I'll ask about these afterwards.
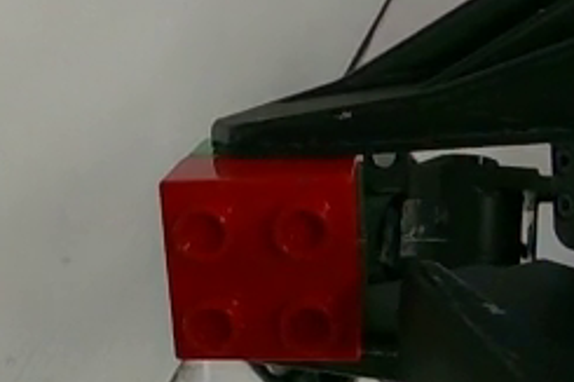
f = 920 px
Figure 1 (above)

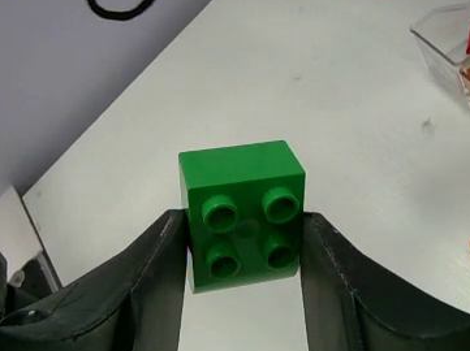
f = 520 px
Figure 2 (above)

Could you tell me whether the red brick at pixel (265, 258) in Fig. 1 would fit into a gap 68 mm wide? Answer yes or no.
yes
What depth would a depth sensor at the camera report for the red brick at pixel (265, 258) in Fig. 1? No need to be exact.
149 mm
